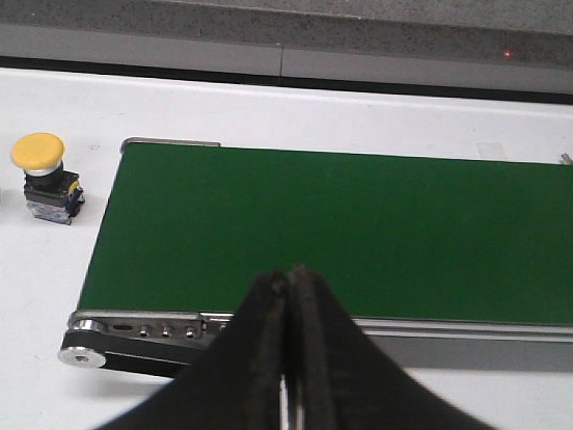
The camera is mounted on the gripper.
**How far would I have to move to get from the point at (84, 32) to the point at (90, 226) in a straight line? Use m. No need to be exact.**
0.22

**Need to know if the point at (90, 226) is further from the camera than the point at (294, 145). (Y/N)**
N

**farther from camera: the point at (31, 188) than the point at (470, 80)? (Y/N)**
N

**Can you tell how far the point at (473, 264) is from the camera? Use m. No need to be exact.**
0.36

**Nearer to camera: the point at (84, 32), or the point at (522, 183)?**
point at (522, 183)

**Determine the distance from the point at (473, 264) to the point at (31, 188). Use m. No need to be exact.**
0.34

